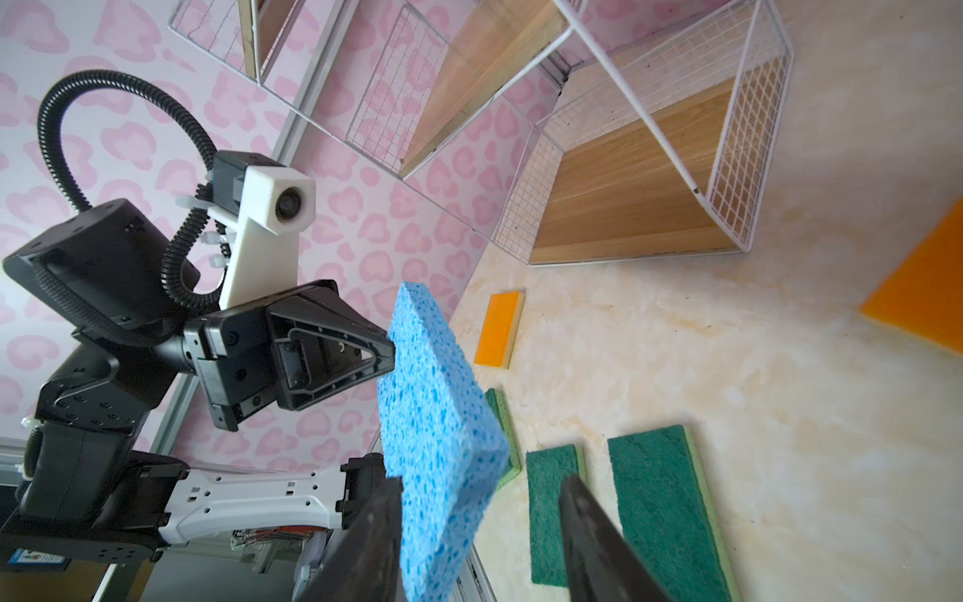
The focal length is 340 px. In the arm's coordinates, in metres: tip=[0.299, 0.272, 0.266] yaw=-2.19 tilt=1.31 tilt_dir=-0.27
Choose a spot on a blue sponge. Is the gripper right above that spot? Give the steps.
Blue sponge: pixel (443, 437)
Spot straight below the gripper: (790, 542)
Gap right in the image ≈ -0.019 m
Gap up in the image ≈ 0.020 m
Image right, in the arm's axes = (cos(yaw), sin(yaw)) = (cos(-2.19), sin(-2.19)) = (-0.580, -0.814)
Image up, in the arm's axes = (-sin(yaw), cos(yaw)) = (0.814, -0.580)
Move = gap right × image right + gap up × image up = -0.019 × (-0.580, -0.814) + 0.020 × (0.814, -0.580) = (0.027, 0.004) m
Goal = tip + move = (0.299, 0.272) + (0.027, 0.004) = (0.326, 0.276) m
Length of the move = √(0.027² + 0.004²) = 0.027 m
Lined up (within 0.02 m)? 0.027 ≥ 0.02, so no
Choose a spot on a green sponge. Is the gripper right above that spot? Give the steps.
Green sponge: pixel (667, 515)
Spot straight below the gripper: (790, 542)
Gap right in the image ≈ -0.066 m
Gap up in the image ≈ 0.020 m
Image right, in the arm's axes = (cos(yaw), sin(yaw)) = (cos(-2.19), sin(-2.19)) = (-0.580, -0.814)
Image up, in the arm's axes = (-sin(yaw), cos(yaw)) = (0.814, -0.580)
Move = gap right × image right + gap up × image up = -0.066 × (-0.580, -0.814) + 0.020 × (0.814, -0.580) = (0.055, 0.042) m
Goal = tip + move = (0.299, 0.272) + (0.055, 0.042) = (0.354, 0.314) m
Length of the move = √(0.055² + 0.042²) = 0.069 m
Lined up (within 0.02 m)? 0.069 ≥ 0.02, so no
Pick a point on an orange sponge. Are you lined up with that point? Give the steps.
Orange sponge: pixel (499, 327)
Spot straight below the gripper: (790, 542)
Gap right in the image ≈ -0.245 m
Gap up in the image ≈ 0.283 m
Image right, in the arm's axes = (cos(yaw), sin(yaw)) = (cos(-2.19), sin(-2.19)) = (-0.580, -0.814)
Image up, in the arm's axes = (-sin(yaw), cos(yaw)) = (0.814, -0.580)
Move = gap right × image right + gap up × image up = -0.245 × (-0.580, -0.814) + 0.283 × (0.814, -0.580) = (0.372, 0.035) m
Goal = tip + move = (0.299, 0.272) + (0.372, 0.035) = (0.671, 0.307) m
Length of the move = √(0.372² + 0.035²) = 0.374 m
Lined up (within 0.02 m)? 0.374 ≥ 0.02, so no
